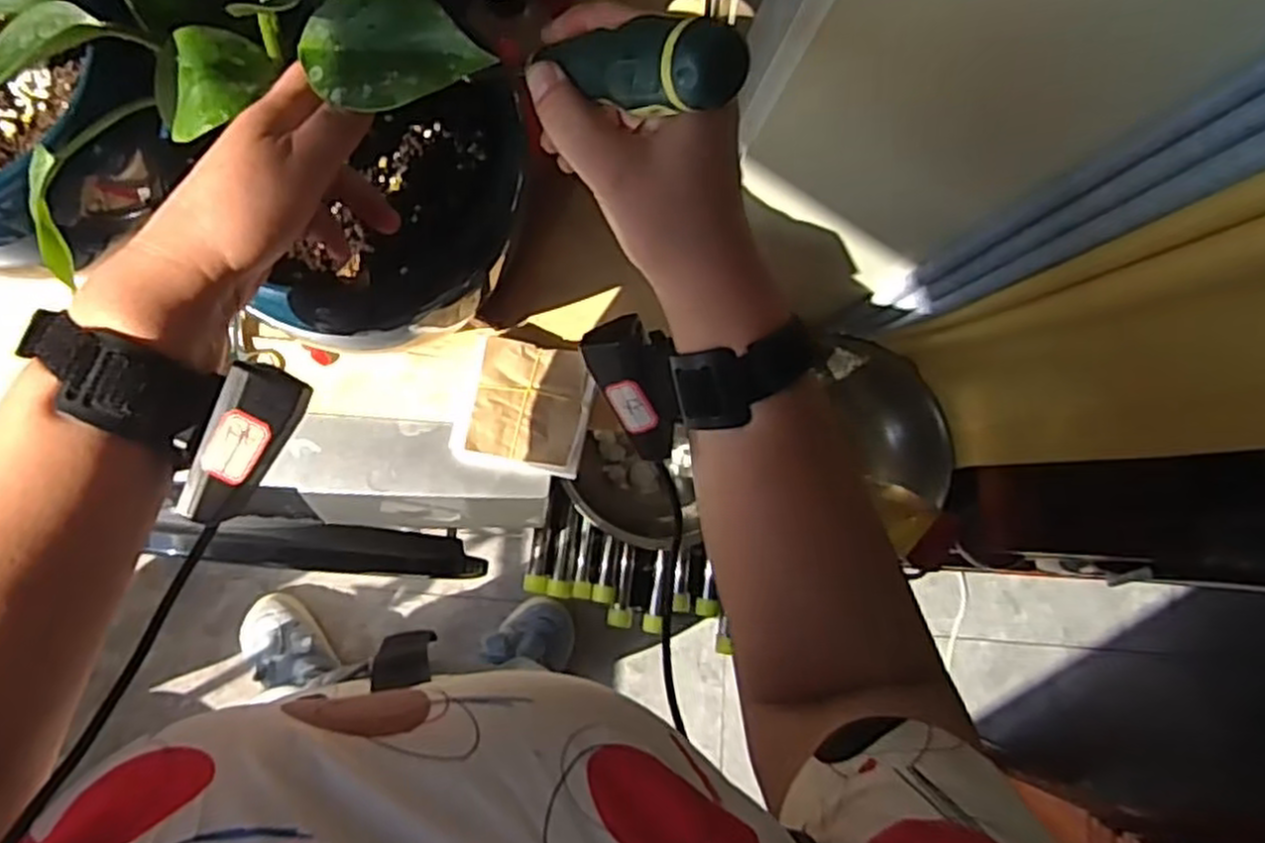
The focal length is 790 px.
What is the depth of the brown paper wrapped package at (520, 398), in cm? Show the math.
Endpoints: (554, 347), (527, 466)
True size ≈ 8.9 cm
Apparent size = √((554 - 527)² + (466 - 347)²) = 122 px
Distance from the camera = focal length × true size / apparent size = 790 × 8.9 / 122 = 57.6 cm
